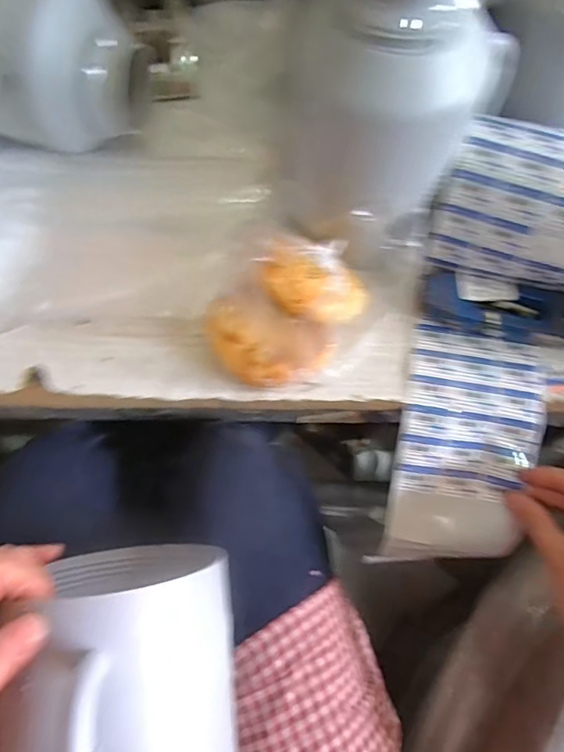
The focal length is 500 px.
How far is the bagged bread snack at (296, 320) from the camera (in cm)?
40.2
